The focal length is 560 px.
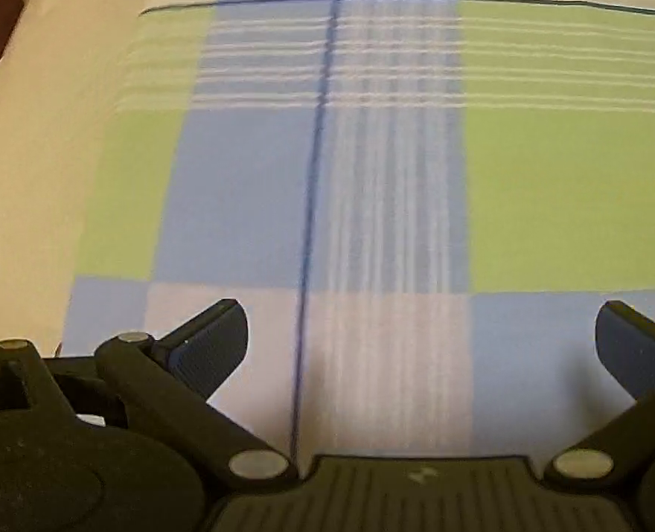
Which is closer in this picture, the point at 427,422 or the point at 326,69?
the point at 427,422

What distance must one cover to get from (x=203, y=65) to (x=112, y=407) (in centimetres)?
24.7

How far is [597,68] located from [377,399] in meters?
0.21

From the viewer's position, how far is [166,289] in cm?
25.8

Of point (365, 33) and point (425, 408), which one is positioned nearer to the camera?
point (425, 408)

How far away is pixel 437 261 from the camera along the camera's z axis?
9.58 inches

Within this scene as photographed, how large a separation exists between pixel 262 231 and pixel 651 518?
226 millimetres

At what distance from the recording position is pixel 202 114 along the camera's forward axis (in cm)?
28.6

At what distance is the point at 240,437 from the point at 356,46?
0.26m

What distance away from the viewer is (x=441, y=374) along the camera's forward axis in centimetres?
22.9

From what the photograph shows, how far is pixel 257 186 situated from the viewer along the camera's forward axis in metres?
0.27

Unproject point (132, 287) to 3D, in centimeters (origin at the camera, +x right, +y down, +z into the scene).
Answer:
(-9.6, 1.3, 26.1)

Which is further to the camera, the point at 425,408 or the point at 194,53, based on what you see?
the point at 194,53

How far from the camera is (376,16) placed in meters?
0.29

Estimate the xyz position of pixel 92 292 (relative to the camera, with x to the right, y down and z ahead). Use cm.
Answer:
(-11.8, 1.6, 26.3)

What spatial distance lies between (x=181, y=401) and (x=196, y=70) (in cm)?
25.5

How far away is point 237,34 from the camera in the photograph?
0.30 meters

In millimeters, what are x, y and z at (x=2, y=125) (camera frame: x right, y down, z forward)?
(-464, -171, 666)

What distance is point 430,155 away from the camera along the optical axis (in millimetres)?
260

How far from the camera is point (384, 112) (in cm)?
27.1

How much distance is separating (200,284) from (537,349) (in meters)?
0.15
